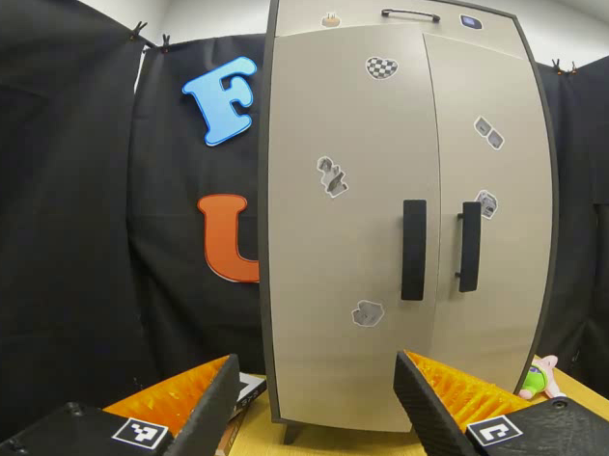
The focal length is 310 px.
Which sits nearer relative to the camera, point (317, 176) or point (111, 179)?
point (317, 176)

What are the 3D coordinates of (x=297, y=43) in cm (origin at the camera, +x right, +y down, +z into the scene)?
(-1.6, -32.8, 40.5)

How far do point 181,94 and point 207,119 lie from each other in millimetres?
159

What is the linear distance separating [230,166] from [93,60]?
0.643 metres

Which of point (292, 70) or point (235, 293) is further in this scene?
point (235, 293)

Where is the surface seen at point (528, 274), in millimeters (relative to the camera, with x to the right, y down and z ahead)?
(356, 86, 394)

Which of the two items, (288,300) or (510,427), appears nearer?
(510,427)

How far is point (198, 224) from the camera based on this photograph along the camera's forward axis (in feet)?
3.104

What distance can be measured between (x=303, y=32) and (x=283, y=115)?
20.0 cm

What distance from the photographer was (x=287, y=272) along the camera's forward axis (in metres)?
0.425

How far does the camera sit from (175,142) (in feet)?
3.070

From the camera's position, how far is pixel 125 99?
2.731 feet

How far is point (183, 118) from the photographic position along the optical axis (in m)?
0.946

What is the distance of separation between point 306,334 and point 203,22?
1.839m

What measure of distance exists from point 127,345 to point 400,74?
107.4 cm

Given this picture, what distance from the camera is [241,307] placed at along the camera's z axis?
37.32 inches

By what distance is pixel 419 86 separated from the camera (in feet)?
1.192

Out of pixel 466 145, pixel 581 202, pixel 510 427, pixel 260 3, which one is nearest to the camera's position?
pixel 510 427

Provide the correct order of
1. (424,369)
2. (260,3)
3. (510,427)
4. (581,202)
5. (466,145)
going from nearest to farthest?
(510,427)
(424,369)
(466,145)
(581,202)
(260,3)

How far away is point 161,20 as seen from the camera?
131.2 centimetres

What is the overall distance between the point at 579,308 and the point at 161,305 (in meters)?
1.555

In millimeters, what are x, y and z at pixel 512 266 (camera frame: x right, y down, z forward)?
(318, 69, 393)

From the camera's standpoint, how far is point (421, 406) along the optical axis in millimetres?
101
